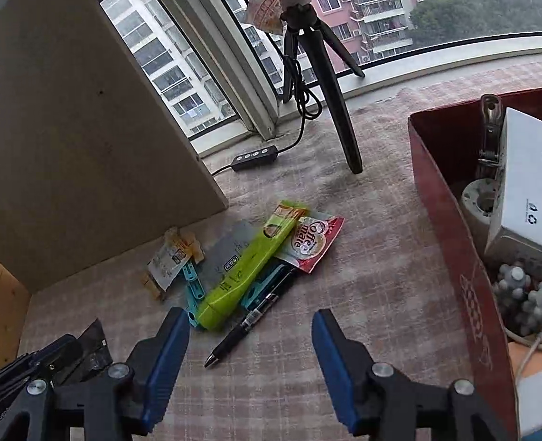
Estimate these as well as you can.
depth at pixel (202,309):
25.7 cm.
shallower of pixel (274,360) and pixel (452,315):
Pixel (452,315).
estimated depth of pixel (177,168):
32.6 cm.
which farther pixel (421,280) vs pixel (23,262):
Pixel (23,262).
